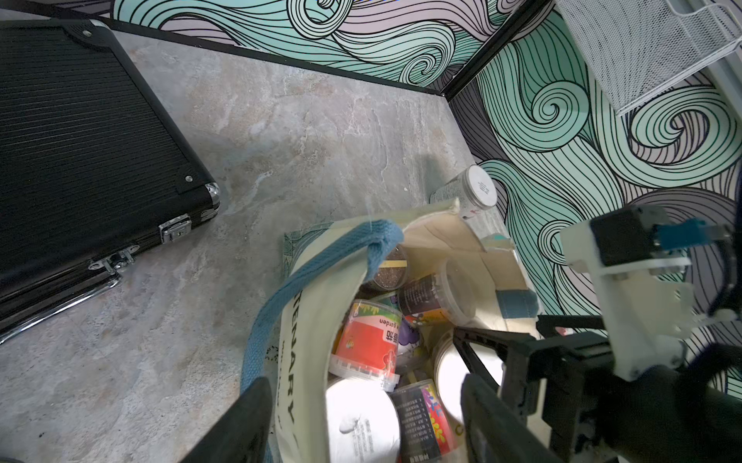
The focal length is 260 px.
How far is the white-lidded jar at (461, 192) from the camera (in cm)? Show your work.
Real size ≈ 8.0 cm
Edge pixels: (452, 179), (477, 213)
Apparent size = sqrt((477 - 452)^2 + (213 - 179)^2) = 42 px
Distance = focal length * real size / apparent size = 260 * 8.0 / 42 = 49.5 cm
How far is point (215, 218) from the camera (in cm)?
31.9
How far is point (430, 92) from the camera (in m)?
0.73
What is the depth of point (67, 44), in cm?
24.1
